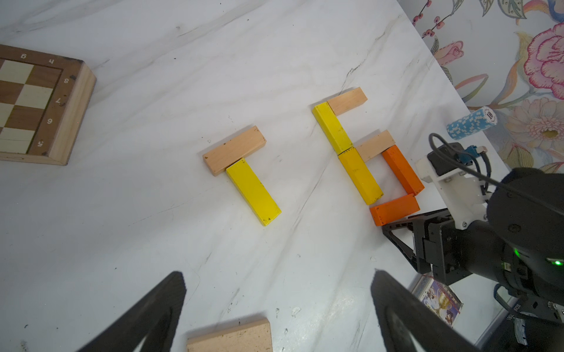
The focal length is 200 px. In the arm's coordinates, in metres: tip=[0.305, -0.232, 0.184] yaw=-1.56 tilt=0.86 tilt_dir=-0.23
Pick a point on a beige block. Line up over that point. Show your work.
Beige block: at (229, 337)
Where the gripper would land: (242, 263)
Gap right in the picture ~ -0.013 m
Gap up in the picture ~ -0.068 m
Picture right, in the arm's axes = (cos(yaw), sin(yaw)) = (cos(-1.56), sin(-1.56)) = (0.011, -1.000)
Picture up, in the arm's axes = (-sin(yaw), cos(yaw)) = (1.000, 0.011)
Move = gap right * picture right + gap up * picture up = -0.013 * (0.011, -1.000) + (-0.068) * (1.000, 0.011) = (-0.068, 0.012) m
Goal = tip + move = (0.305, -0.232) + (-0.068, 0.012) = (0.237, -0.220) m
Distance to move = sqrt((-0.068)**2 + 0.012**2) = 0.069 m
Lined up before moving (within 0.02 m)? 0.069 >= 0.02, so no
